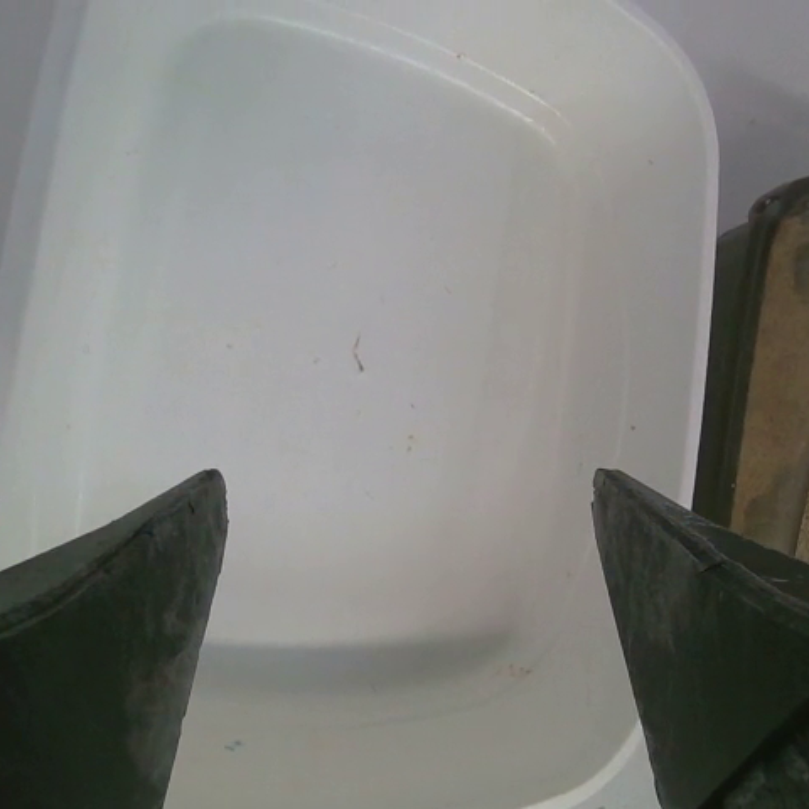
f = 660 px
1. What lateral correction lines the TCP up with the litter box located at (369, 260)?
2.0 cm left
2. How far is it, along the gripper's heading, from the fingertips to the litter box located at (369, 260)?
Approximately 17.4 cm
